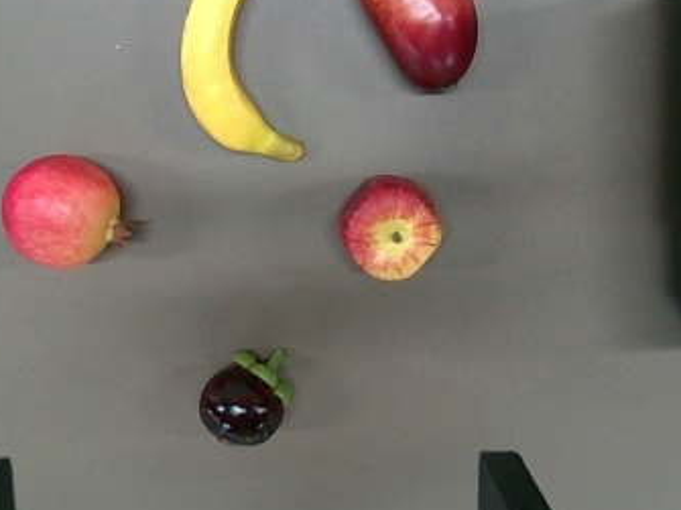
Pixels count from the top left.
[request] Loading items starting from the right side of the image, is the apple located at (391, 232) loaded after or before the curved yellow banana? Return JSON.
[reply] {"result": "before"}
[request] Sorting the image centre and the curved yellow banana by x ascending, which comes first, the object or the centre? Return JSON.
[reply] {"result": "the object"}
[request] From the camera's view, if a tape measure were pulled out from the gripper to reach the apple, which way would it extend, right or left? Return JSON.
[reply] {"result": "right"}
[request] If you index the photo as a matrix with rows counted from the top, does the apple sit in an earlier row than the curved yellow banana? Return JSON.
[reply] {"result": "no"}
